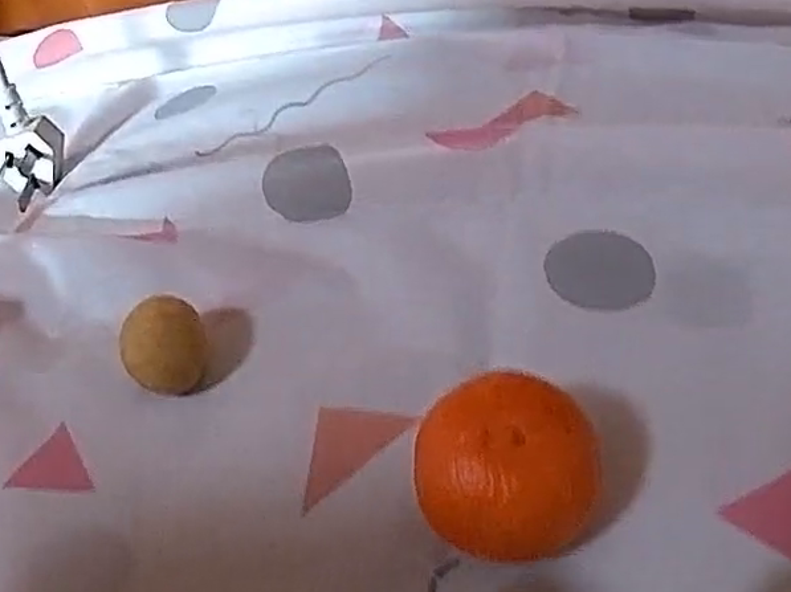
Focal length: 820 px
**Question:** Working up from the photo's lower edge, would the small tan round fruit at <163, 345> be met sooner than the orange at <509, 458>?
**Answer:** no

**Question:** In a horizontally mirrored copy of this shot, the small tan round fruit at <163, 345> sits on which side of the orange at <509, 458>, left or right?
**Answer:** right

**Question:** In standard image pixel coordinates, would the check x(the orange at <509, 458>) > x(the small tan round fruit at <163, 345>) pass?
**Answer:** yes

